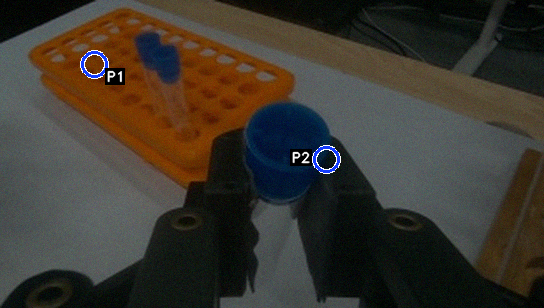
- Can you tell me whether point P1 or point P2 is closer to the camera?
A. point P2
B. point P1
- A. point P2
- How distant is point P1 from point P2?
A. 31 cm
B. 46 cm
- A. 31 cm
